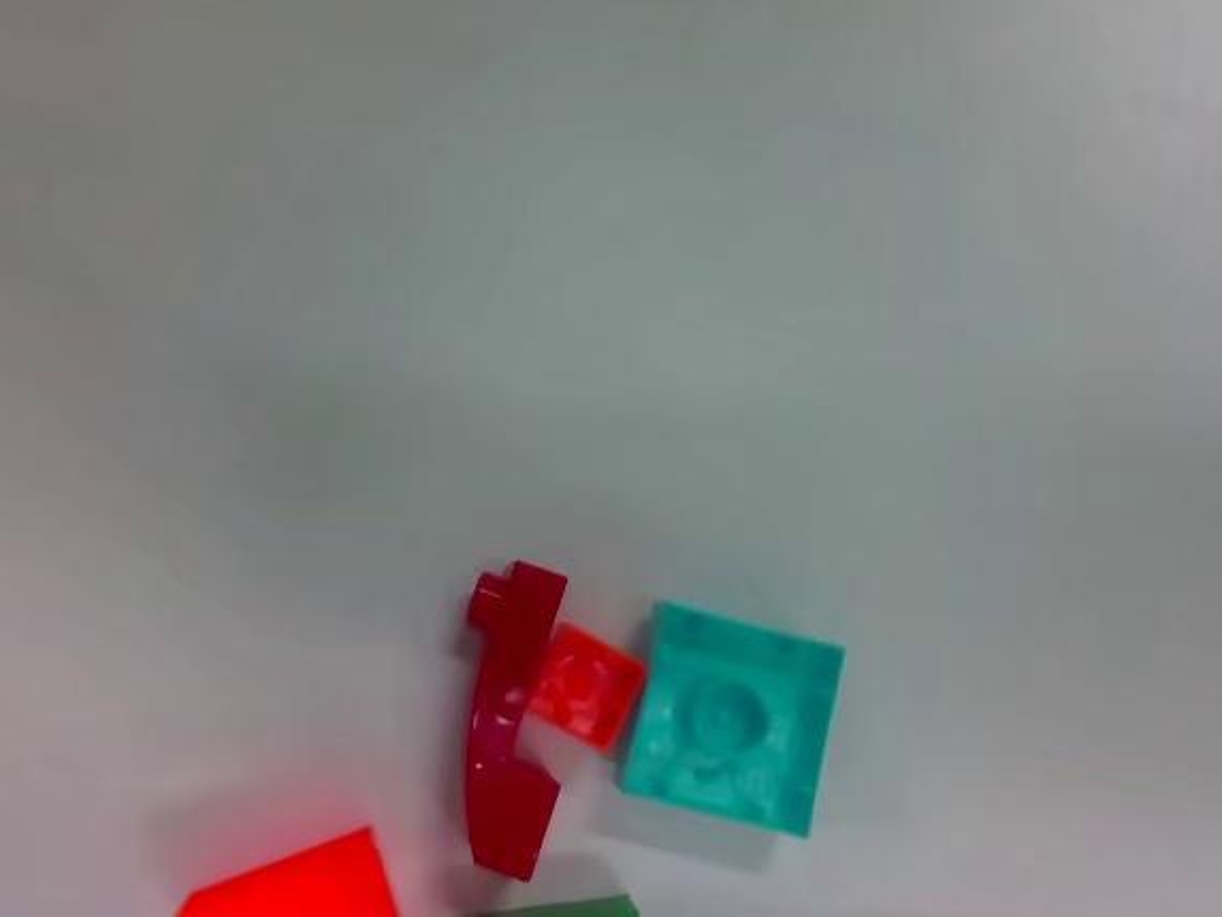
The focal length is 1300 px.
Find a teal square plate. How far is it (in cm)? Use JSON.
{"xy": [734, 715], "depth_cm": 21.7}
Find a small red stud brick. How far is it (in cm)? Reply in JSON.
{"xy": [579, 689], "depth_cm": 21.3}
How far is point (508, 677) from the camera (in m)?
0.211
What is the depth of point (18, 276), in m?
0.224
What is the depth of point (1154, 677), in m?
0.235
